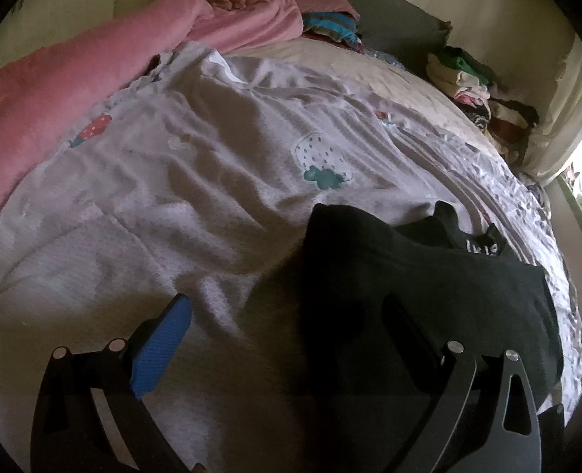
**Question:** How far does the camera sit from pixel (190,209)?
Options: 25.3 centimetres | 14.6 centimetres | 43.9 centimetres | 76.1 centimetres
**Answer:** 14.6 centimetres

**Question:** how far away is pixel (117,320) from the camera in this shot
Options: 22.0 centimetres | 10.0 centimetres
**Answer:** 10.0 centimetres

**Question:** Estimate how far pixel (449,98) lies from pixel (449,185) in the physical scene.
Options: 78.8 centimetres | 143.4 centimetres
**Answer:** 143.4 centimetres

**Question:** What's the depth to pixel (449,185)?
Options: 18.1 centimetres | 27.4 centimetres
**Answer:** 27.4 centimetres

